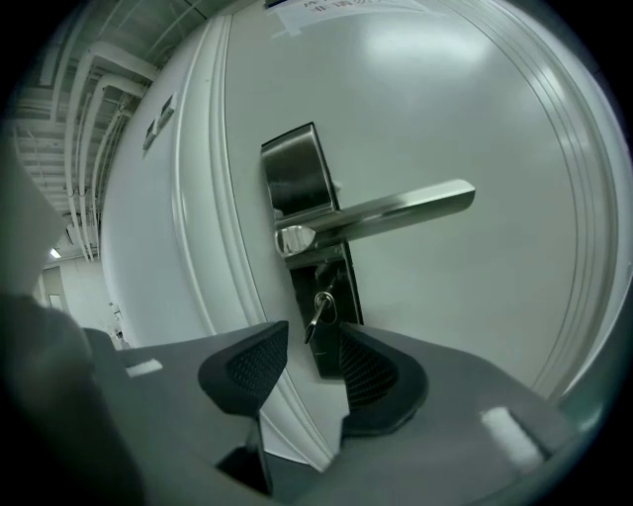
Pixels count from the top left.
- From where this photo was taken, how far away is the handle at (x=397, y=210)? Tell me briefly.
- About 75 millimetres from the camera.
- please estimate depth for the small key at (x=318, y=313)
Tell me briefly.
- 158 millimetres from the camera.
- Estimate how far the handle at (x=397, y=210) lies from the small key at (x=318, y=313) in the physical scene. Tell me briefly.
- It's about 131 millimetres.
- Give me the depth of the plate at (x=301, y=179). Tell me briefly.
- I'd estimate 146 millimetres.
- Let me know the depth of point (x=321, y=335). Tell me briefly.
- The depth is 168 millimetres.
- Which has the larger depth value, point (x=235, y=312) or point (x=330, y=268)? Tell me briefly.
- Point (x=235, y=312) is the farther one.
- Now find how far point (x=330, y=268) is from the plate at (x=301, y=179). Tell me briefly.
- roughly 97 millimetres
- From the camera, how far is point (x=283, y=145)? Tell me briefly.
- Looks like 147 millimetres.
